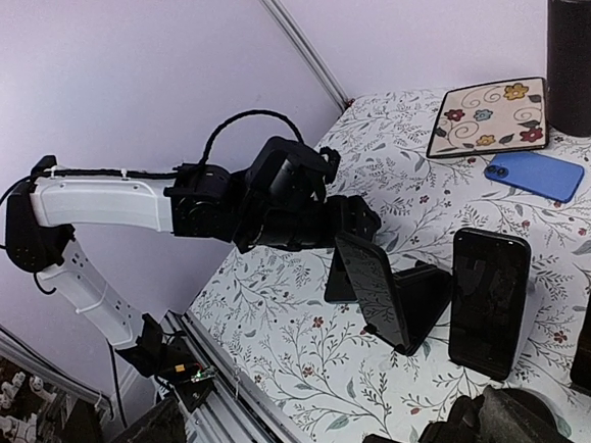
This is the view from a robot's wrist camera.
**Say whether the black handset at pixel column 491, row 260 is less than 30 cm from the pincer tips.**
yes

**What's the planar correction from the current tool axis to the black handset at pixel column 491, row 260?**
right: 13.5 cm, down: 4.1 cm

